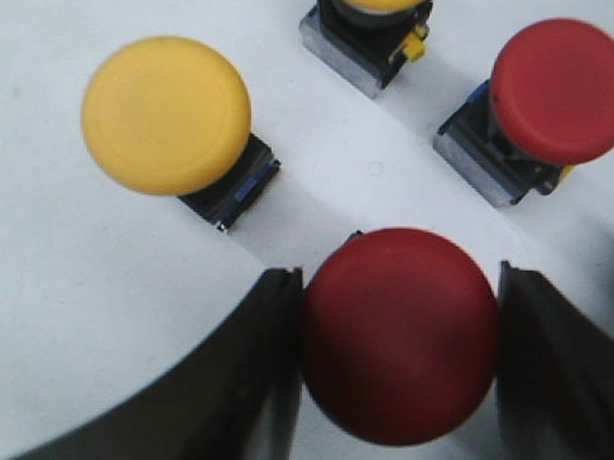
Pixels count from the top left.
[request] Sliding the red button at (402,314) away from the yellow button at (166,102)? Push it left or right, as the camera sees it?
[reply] right
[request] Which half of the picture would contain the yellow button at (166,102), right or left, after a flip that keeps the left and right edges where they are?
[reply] left
